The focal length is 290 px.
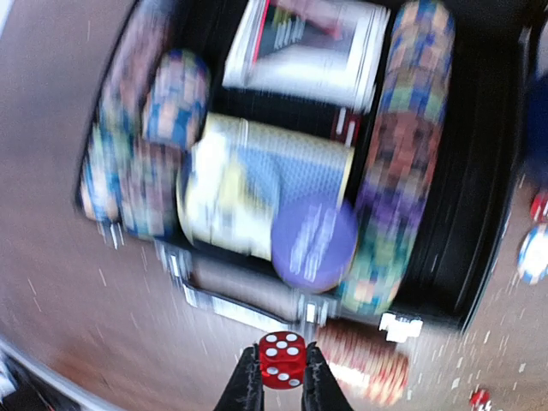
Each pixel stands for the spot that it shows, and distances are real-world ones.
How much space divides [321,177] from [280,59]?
74mm

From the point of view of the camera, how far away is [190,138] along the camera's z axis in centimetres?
17.3

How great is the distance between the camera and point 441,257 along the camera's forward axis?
0.557 ft

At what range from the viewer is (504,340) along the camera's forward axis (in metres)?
0.17

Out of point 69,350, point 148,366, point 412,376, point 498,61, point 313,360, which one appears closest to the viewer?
point 313,360

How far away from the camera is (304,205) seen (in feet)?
0.51

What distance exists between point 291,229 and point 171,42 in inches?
6.17

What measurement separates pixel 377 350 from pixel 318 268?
0.07 m

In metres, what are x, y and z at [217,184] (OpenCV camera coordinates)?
(-0.035, -0.011, 0.168)

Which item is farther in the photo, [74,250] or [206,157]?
[74,250]

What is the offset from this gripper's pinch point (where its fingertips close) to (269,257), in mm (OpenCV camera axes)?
(-7, -24, 72)

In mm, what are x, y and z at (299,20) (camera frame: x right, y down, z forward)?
(13, -112, 154)

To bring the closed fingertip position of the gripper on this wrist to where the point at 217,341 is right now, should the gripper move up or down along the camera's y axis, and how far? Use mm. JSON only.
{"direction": "down", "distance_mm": 54}

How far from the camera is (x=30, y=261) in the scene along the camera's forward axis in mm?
254

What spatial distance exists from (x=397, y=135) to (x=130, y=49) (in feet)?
0.60

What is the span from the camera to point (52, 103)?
9.37 inches

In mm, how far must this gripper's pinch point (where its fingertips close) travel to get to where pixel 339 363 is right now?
83

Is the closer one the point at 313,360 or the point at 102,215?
the point at 313,360

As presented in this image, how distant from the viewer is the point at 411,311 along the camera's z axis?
151 millimetres

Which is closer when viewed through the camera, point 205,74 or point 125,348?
point 205,74

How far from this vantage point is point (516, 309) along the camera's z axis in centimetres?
16.4

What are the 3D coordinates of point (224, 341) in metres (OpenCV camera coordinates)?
(-0.042, 0.108, 0.208)

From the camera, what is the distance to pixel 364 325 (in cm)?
17.2

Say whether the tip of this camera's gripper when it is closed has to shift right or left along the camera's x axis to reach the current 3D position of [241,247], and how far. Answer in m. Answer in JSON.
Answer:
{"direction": "left", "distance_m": 0.022}

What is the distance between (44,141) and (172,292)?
0.22m

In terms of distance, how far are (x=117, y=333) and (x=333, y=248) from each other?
22.4 centimetres

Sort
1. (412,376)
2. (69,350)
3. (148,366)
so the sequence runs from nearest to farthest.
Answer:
(412,376) < (148,366) < (69,350)
